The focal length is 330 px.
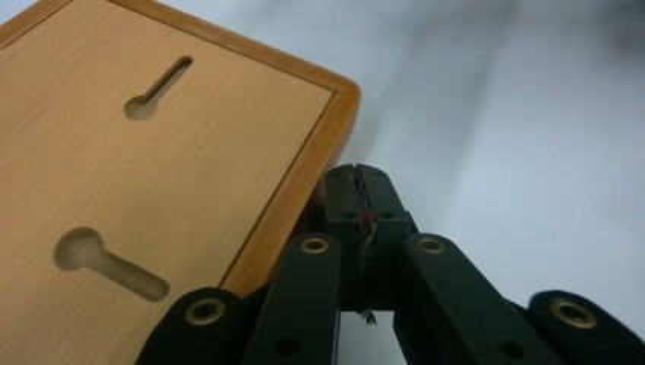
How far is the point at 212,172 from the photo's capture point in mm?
94

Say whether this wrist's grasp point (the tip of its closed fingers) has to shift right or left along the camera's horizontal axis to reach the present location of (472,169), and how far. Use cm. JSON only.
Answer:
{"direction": "right", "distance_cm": 4.8}

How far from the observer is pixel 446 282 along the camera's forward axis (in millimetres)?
59

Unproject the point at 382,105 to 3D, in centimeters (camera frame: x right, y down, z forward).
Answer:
(2.5, -3.2, 13.8)

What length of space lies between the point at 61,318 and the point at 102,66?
79 mm

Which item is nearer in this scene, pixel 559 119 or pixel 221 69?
pixel 221 69

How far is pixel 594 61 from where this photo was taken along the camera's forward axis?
0.16 meters

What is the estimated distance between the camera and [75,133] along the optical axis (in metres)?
0.10

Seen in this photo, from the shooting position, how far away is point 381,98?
14.0cm

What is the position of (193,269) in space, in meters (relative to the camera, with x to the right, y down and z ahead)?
(-0.032, 0.022, 0.081)

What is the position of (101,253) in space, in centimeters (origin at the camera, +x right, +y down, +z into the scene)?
(-5.5, 1.8, 8.2)

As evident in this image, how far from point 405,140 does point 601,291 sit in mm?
83

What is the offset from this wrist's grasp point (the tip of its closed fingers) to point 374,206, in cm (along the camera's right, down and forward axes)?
(0.3, -0.2, -3.5)

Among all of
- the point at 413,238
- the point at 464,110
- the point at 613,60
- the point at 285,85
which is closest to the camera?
the point at 413,238

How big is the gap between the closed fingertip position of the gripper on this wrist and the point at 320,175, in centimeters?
2.3

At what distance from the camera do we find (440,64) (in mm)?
153

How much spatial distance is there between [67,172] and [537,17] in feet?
0.73

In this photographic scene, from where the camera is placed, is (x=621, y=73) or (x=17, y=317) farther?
(x=621, y=73)

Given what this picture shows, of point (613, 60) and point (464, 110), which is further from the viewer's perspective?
point (613, 60)

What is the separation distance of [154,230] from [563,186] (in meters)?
0.14

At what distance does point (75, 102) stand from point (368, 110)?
0.335 ft

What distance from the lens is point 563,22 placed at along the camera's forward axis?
0.18 meters

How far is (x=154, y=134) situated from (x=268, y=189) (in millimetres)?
39

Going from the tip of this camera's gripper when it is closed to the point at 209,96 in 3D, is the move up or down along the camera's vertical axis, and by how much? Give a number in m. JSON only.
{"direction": "up", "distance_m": 0.036}

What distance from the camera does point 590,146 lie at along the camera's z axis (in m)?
0.14

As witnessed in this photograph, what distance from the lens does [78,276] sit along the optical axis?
0.257ft

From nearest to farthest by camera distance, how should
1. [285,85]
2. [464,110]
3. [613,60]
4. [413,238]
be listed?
[413,238]
[285,85]
[464,110]
[613,60]
